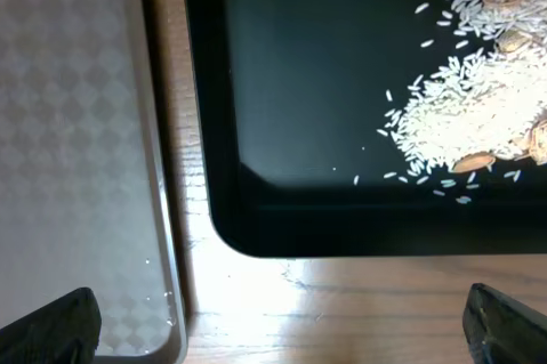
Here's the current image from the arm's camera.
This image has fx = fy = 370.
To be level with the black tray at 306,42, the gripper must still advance 5.1 in.
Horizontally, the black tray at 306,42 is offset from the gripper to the right.
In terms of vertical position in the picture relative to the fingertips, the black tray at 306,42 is further up.
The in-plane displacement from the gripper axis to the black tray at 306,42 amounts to 0.6 in to the right and 2.3 in up.
